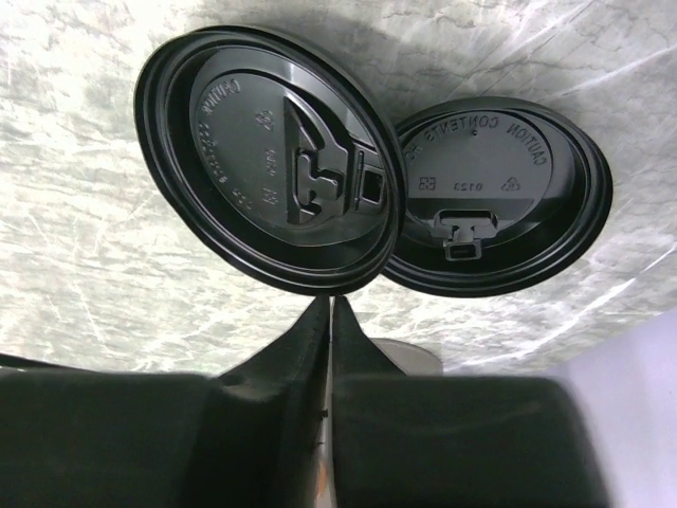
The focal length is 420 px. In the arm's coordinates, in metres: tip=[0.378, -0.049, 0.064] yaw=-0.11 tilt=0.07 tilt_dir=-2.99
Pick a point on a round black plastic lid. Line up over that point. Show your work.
Round black plastic lid: pixel (509, 203)
Where the gripper would land: (334, 276)
Gap right in the picture ≈ 0.065 m
Gap up in the picture ≈ 0.014 m
Picture right, in the arm's axes = (cos(yaw), sin(yaw)) = (cos(-0.11), sin(-0.11)) = (0.994, -0.110)
Picture up, in the arm's axes = (-sin(yaw), cos(yaw)) = (0.110, 0.994)
Move = gap right × picture right + gap up × picture up = 0.065 × (0.994, -0.110) + 0.014 × (0.110, 0.994) = (0.066, 0.007) m
New position = tip + move = (0.378, -0.049) + (0.066, 0.007) = (0.444, -0.042) m
Length of the move = √(0.066² + 0.007²) = 0.066 m
Lined up before moving (within 0.02 m)? 0.066 ≥ 0.02, so no
